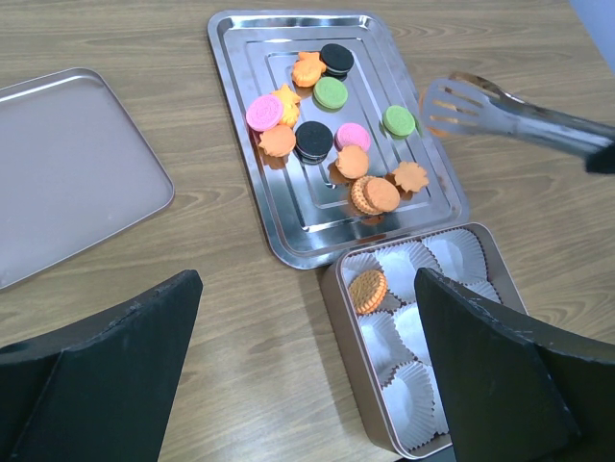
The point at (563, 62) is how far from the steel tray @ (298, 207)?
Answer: 58.2 centimeters
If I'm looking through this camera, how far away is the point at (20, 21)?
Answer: 40.1 centimeters
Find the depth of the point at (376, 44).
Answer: 53.4 centimeters
